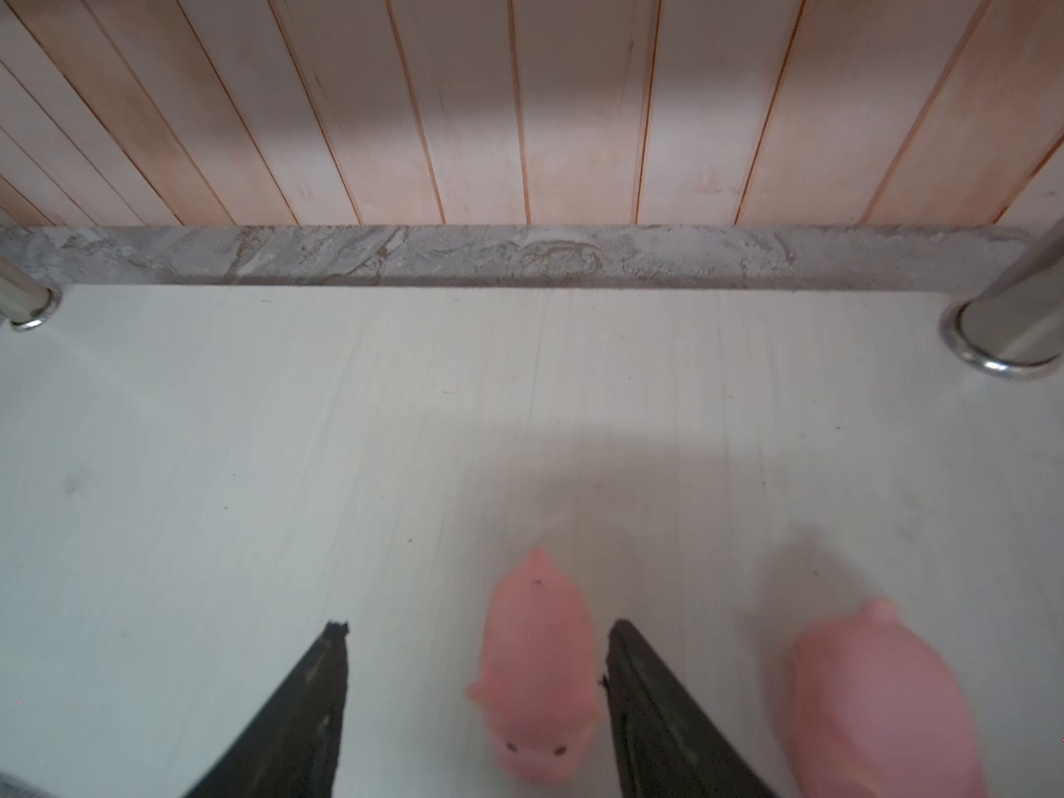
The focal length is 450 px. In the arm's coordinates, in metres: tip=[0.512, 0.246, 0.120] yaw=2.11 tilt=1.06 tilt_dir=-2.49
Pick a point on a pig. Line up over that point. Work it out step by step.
Pig: at (534, 662)
Spot straight below the gripper: (502, 657)
Gap right in the picture: about 0.008 m
Gap up in the picture: about -0.001 m
Picture right, in the arm's axes = (cos(yaw), sin(yaw)) = (cos(2.11), sin(2.11)) = (-0.513, 0.858)
Picture up, in the arm's axes = (-sin(yaw), cos(yaw)) = (-0.858, -0.513)
Move = gap right * picture right + gap up * picture up = 0.008 * (-0.513, 0.858) + (-0.001) * (-0.858, -0.513) = (-0.003, 0.007) m
Target = tip + move = (0.512, 0.246) + (-0.003, 0.007) = (0.509, 0.253) m
Length of the move = sqrt((-0.003)^2 + 0.007^2) = 0.008 m
Lined up already (within 0.02 m)? 0.008 < 0.02, so yes
